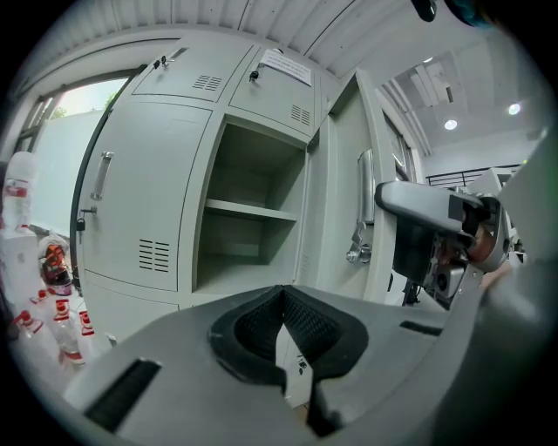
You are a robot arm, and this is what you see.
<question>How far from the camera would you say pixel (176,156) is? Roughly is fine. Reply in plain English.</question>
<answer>It's 22 cm away.</answer>
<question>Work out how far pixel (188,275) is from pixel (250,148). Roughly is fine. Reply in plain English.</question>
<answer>It comes to 43 cm.</answer>
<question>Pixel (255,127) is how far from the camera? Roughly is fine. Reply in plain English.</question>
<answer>Maybe 30 cm.</answer>
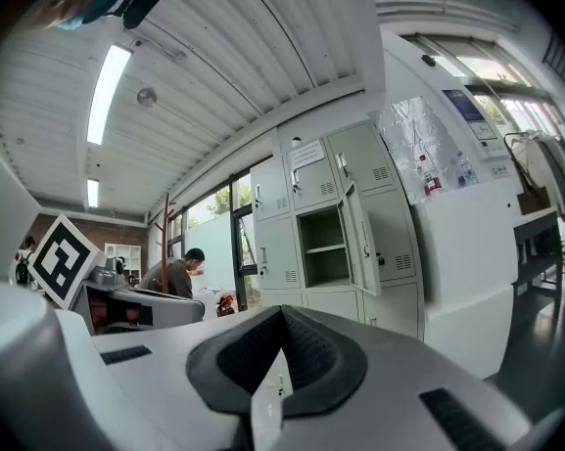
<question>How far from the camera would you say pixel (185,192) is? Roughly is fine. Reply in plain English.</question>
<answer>It's 269 cm away.</answer>
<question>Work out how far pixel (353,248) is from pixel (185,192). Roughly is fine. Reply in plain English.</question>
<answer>It comes to 319 cm.</answer>
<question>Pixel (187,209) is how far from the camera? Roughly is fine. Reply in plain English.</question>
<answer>Maybe 323 cm.</answer>
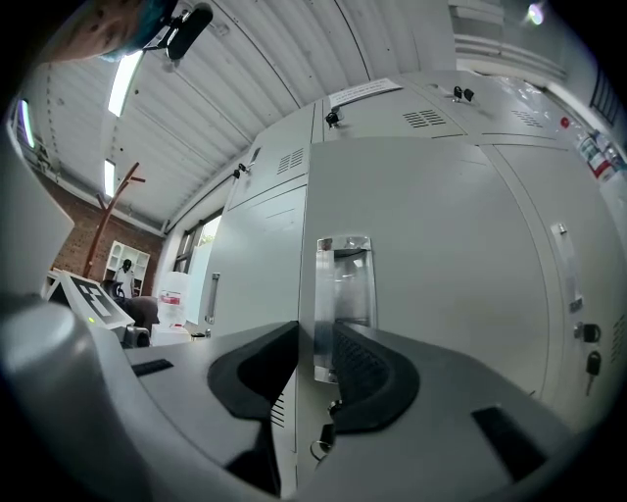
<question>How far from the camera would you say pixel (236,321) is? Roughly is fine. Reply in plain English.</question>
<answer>It's 22 cm away.</answer>
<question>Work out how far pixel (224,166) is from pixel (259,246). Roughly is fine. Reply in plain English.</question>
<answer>It comes to 229 cm.</answer>
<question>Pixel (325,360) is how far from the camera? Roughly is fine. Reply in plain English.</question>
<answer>Maybe 10 cm.</answer>
